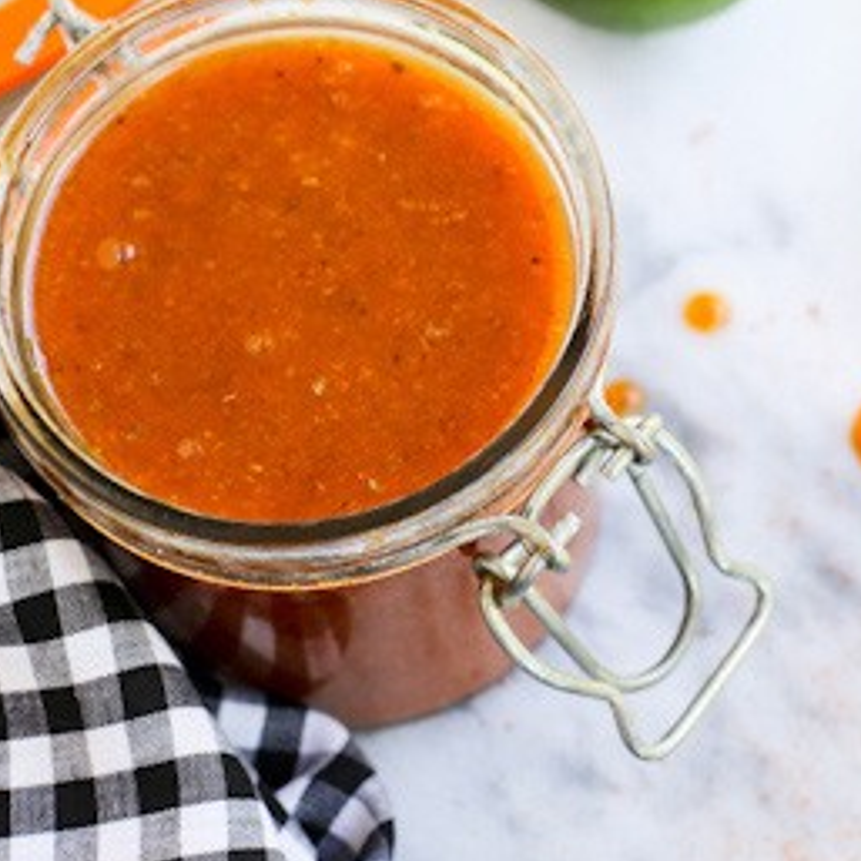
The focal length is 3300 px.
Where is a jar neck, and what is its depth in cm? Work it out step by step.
Pixel: (152, 61)
Opposite edges: (132, 15), (453, 544)
Size in pixels = sqrt((453 - 132)^2 + (544 - 15)^2) = 619 px
Real size: about 8.4 cm
Depth = focal length * real size / size in pixels = 3300 * 8.4 / 619 = 44.8 cm
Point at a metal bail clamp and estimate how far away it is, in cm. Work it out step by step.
Pixel: (551, 554)
Opposite edges: (591, 396), (648, 758)
Size in pixels = sqrt((648 - 591)^2 + (758 - 396)^2) = 366 px
Real size: about 4.9 cm
Depth = focal length * real size / size in pixels = 3300 * 4.9 / 366 = 44.2 cm
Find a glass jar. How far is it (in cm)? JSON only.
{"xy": [21, 135], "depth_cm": 45.0}
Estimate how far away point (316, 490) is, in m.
0.436
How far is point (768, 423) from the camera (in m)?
0.532
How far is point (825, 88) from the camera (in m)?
0.549
